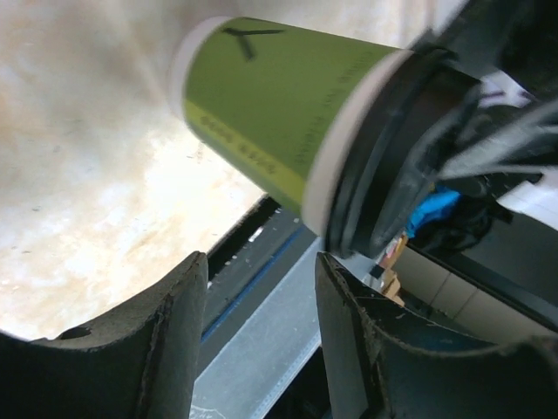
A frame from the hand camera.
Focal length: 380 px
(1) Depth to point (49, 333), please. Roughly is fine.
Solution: 20 cm, roughly.
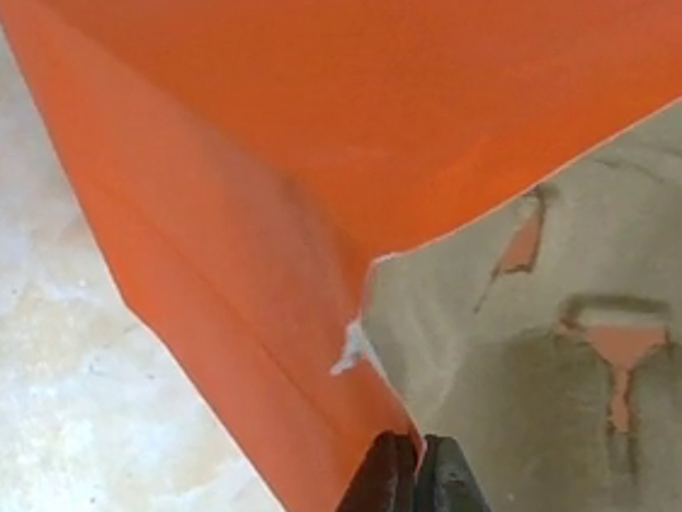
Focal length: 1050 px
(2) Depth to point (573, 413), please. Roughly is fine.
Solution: 20 cm, roughly.
